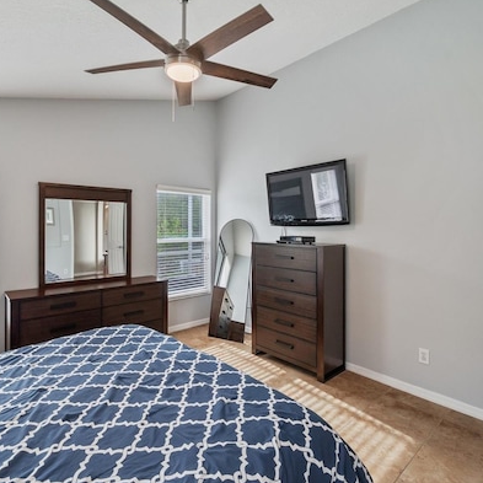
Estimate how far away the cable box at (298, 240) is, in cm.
325.6
